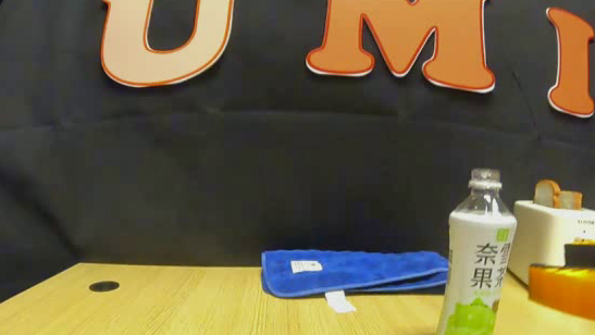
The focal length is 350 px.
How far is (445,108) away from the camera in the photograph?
60.7 cm

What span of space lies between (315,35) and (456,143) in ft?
1.132

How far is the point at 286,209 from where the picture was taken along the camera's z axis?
64.8 centimetres

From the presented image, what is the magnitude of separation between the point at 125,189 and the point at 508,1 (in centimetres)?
91.6

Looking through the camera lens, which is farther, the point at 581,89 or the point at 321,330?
the point at 581,89

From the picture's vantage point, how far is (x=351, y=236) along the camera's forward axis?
2.119ft

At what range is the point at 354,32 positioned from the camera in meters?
0.603

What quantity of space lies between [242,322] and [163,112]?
0.454 metres

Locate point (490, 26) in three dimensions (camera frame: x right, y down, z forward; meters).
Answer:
(0.375, -0.347, 0.578)

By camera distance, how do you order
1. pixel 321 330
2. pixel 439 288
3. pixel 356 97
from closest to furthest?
pixel 321 330
pixel 439 288
pixel 356 97

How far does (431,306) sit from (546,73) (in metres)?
0.578

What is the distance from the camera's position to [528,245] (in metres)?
0.504

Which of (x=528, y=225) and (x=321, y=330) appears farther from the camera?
(x=528, y=225)

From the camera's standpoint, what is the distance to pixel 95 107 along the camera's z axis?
62.4 cm

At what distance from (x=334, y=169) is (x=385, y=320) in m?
0.322

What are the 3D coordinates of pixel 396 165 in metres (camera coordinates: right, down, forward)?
(0.182, -0.007, 0.627)

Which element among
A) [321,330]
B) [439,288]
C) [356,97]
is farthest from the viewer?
[356,97]

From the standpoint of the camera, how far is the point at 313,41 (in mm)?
615

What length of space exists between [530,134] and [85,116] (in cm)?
89.0

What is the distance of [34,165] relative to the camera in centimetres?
59.0

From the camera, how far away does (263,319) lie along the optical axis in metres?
0.433

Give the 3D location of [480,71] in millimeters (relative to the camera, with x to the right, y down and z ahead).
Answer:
(341, -227, 584)
